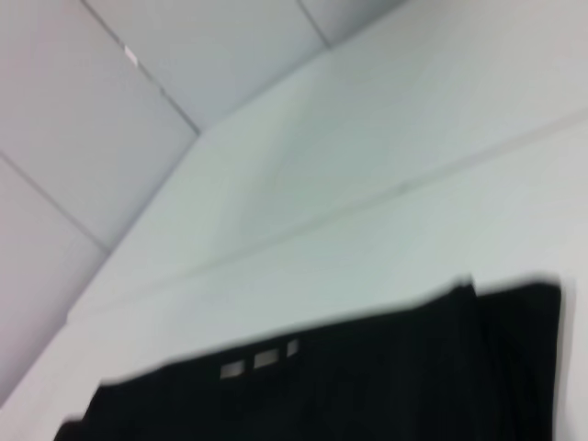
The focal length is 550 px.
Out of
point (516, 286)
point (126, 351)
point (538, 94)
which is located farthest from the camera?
point (126, 351)

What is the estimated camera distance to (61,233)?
1.05 meters

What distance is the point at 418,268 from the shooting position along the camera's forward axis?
43.8cm

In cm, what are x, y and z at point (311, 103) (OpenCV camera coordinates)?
(2.1, -20.4, 94.8)

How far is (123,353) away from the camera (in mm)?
699

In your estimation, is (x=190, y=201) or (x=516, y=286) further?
(x=190, y=201)

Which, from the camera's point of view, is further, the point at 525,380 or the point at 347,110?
the point at 347,110

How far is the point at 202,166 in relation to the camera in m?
1.13

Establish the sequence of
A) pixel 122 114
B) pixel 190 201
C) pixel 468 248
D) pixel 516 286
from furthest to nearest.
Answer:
pixel 122 114 > pixel 190 201 > pixel 468 248 > pixel 516 286

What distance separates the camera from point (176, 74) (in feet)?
4.16

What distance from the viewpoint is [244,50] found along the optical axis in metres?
1.19

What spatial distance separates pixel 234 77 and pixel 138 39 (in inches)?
8.86

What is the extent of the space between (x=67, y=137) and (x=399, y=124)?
28.82 inches

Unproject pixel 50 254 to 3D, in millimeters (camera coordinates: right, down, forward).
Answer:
(-457, 57, 1032)

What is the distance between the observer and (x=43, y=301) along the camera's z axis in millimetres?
1002

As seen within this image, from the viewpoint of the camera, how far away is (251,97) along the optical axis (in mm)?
1265

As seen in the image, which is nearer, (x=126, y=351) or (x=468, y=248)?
(x=468, y=248)

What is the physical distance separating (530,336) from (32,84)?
41.20 inches

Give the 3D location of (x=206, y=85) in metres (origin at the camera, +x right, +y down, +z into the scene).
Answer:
(-0.212, -0.312, 1.270)

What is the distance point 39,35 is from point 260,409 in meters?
0.98

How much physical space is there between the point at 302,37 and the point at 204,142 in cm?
32.2

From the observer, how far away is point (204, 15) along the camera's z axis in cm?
116.4

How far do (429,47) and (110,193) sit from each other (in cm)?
70.4
